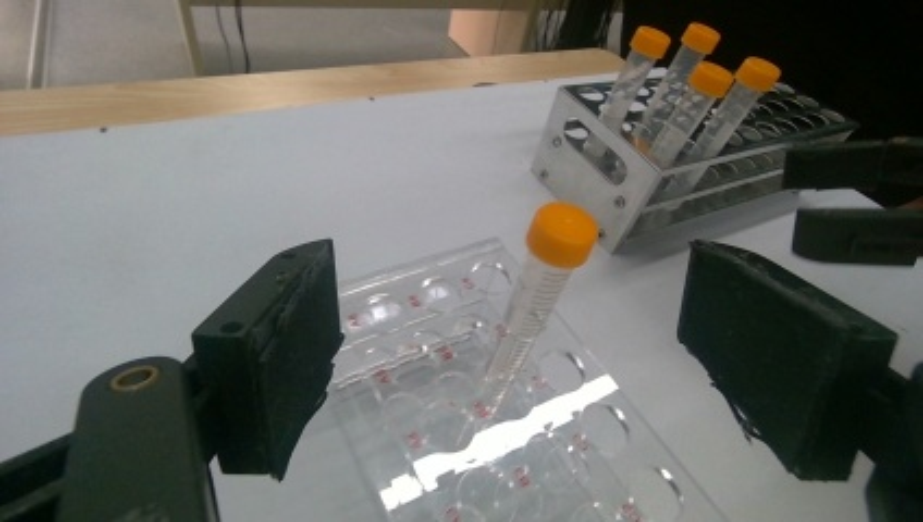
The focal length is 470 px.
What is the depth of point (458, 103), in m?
0.441
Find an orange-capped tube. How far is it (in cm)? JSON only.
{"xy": [562, 229], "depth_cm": 14.6}
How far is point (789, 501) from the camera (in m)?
0.227
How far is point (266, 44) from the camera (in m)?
1.958
